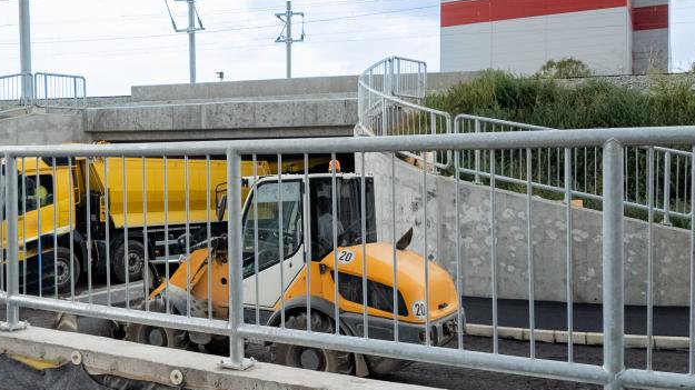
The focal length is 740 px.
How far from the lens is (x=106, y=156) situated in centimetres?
438

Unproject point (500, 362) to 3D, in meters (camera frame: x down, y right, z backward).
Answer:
(0.72, 0.66, -3.26)

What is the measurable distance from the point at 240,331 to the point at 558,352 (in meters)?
3.93

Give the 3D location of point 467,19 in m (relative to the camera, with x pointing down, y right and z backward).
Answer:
(-8.29, 5.63, -35.32)

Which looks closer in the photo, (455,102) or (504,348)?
(504,348)

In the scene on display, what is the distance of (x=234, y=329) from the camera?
3956 mm

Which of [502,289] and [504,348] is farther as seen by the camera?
[502,289]

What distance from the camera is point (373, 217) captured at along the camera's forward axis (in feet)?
19.8

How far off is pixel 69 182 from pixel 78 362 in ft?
4.73

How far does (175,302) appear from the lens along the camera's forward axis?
5684mm

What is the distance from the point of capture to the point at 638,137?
9.73ft

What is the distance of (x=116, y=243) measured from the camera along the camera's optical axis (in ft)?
36.2

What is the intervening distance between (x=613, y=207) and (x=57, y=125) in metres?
17.5

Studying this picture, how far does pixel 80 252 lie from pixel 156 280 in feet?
18.5

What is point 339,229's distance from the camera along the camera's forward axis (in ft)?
18.4

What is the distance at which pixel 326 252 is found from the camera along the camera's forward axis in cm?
538

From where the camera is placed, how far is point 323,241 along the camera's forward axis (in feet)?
17.8

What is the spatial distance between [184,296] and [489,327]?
3.29 metres

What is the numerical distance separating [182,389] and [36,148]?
6.25ft

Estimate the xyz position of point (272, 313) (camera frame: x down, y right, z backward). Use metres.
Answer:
(0.88, -0.55, -5.47)

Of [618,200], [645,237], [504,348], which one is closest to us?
[618,200]

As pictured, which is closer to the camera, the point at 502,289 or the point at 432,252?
the point at 432,252

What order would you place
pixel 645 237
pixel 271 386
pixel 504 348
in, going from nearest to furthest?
pixel 271 386 < pixel 504 348 < pixel 645 237
